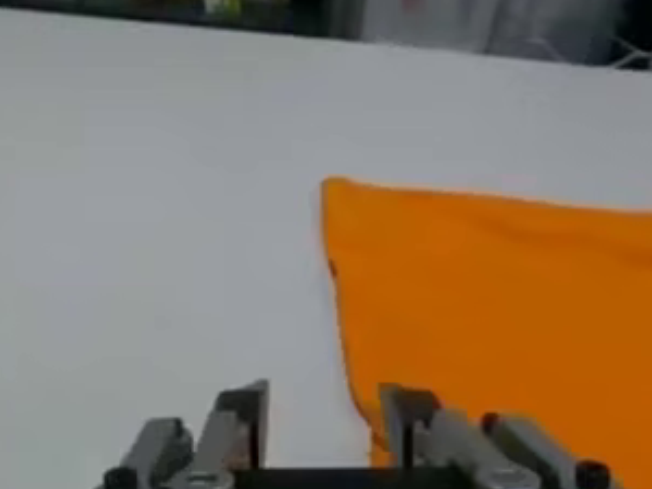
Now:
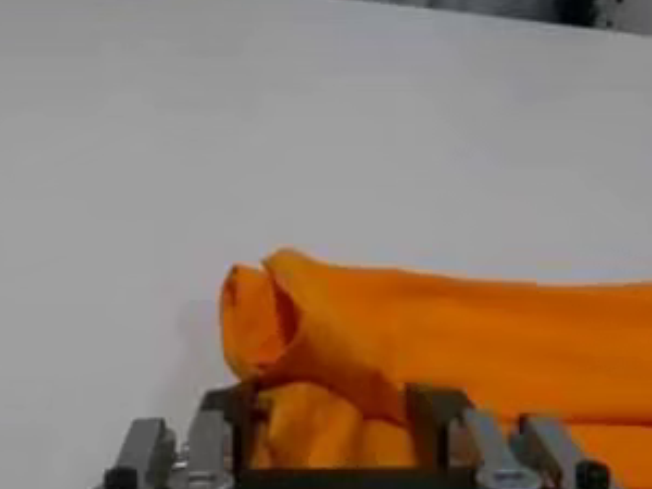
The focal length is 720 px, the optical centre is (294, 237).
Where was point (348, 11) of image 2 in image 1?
[421, 62]
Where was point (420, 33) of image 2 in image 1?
[484, 83]
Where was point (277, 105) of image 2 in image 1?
[363, 162]
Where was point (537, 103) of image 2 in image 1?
[584, 153]
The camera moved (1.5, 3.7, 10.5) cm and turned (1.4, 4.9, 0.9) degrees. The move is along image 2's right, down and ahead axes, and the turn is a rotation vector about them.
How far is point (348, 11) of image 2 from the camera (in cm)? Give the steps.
In image 1: (421, 62)
Lens distortion: small
Corrected for the turn = (421, 62) rotated by (-1.4, -4.9, -0.9) degrees = (355, 81)
Shift in y = 81 - 11 = 70 px
Pixels from centre = 81 - 237 = -156 px
Depth = (focal length * move down - pixels from centre * move ahead) / shift = (720 * 3.7 - (-156) * 10.5) / 70 = (2664 - (-1638)) / 70 = 4302 / 70 = 61.5 cm
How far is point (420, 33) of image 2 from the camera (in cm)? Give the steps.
In image 1: (484, 83)
Lens distortion: small
Corrected for the turn = (484, 83) rotated by (-1.4, -4.9, -0.9) degrees = (416, 102)
Shift in y = 102 - 33 = 69 px
Pixels from centre = 102 - 237 = -135 px
Depth = (focal length * move down - pixels from centre * move ahead) / shift = (720 * 3.7 - (-135) * 10.5) / 69 = (2664 - (-1417.5)) / 69 = 4081.5 / 69 = 59.2 cm
